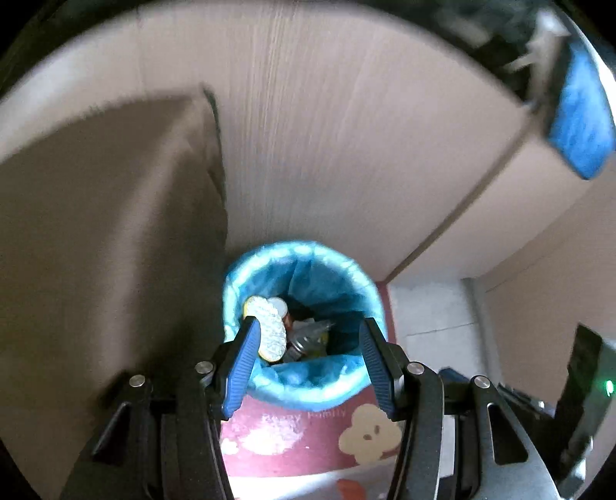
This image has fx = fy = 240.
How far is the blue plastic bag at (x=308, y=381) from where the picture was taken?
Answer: About 27.7 cm.
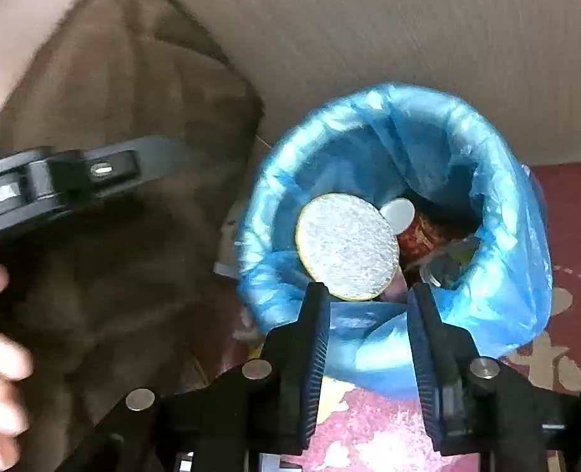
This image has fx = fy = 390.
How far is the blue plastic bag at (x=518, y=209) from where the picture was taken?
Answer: About 20.6 cm.
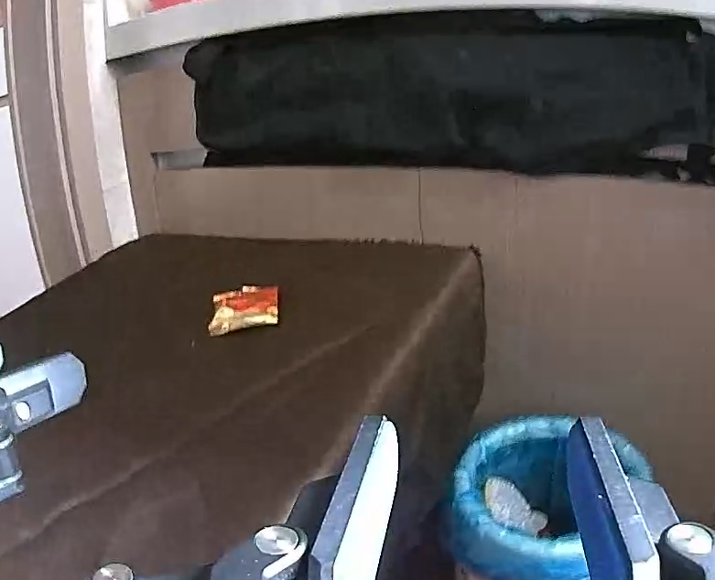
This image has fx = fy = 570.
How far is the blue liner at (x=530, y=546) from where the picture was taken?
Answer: About 49.9 cm.
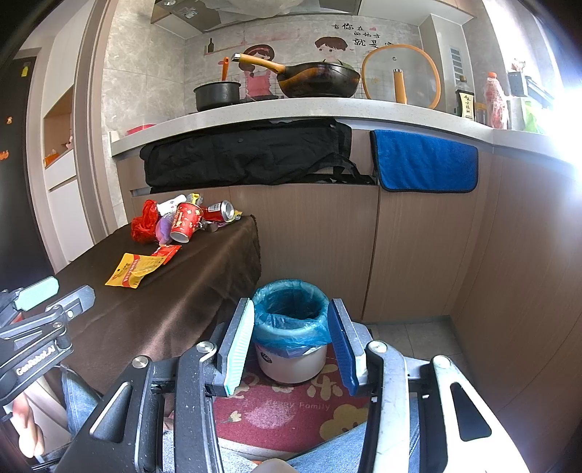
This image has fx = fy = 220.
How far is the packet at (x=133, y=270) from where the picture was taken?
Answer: About 37.3 cm.
